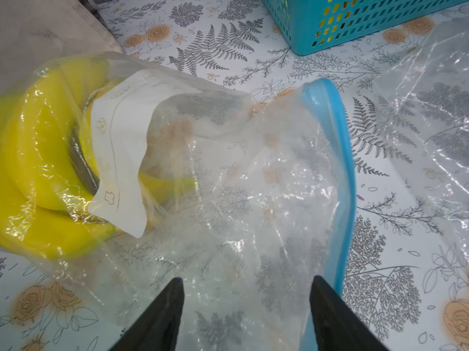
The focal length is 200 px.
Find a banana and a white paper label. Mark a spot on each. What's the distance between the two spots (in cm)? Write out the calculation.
Banana: at (46, 115), depth ≈ 15.4 cm
White paper label: at (122, 110), depth ≈ 14.3 cm
Gap across the image ≈ 6.6 cm
Depth gap = 15.4 - 14.3 = 1.1 cm
Distance = √(gap across the image² + depth gap²) = √(6.6² + 1.1²) = 6.7 cm
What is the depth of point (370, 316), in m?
0.156
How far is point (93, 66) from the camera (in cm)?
17.3
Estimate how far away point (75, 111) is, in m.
0.160
